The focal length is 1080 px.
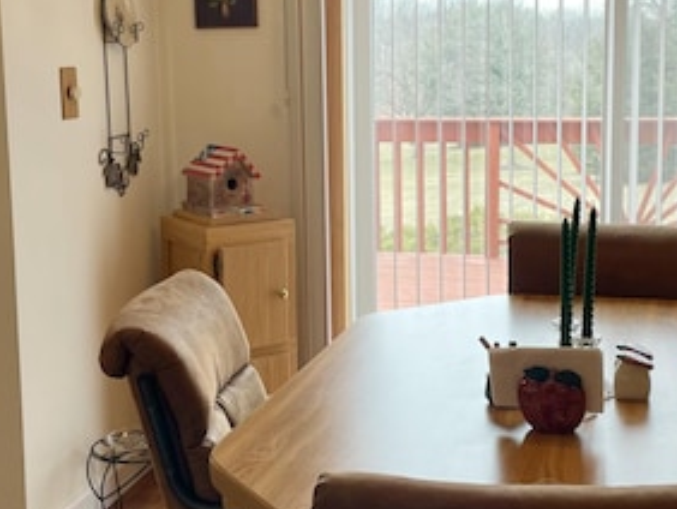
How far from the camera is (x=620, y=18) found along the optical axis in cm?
318

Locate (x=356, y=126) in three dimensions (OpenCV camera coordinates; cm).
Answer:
(6, -42, 353)

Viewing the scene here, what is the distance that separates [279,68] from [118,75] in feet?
1.73

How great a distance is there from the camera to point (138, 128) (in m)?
3.44

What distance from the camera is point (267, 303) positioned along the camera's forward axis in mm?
3353

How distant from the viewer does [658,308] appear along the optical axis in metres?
2.41

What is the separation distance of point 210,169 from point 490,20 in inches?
38.7

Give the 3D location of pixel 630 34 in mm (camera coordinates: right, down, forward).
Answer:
(875, -659, 3186)

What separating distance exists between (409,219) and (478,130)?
0.38 metres

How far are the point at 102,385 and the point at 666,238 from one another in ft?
5.64

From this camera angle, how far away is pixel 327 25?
347 cm

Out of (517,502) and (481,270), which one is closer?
(517,502)

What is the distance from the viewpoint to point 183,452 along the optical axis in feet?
5.64

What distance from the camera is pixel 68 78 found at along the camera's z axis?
9.73 feet

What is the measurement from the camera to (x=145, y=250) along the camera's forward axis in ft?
11.6

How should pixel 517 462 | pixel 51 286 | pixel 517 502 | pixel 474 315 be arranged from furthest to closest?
pixel 51 286
pixel 474 315
pixel 517 462
pixel 517 502

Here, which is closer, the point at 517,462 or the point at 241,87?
the point at 517,462

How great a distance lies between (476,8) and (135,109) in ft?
3.66

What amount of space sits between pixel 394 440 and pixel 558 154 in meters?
1.90

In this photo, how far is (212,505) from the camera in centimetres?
170

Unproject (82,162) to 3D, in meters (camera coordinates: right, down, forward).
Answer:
(-0.73, -0.27, 3.10)

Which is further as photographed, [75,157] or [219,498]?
[75,157]

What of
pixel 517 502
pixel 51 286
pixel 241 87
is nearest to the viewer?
pixel 517 502
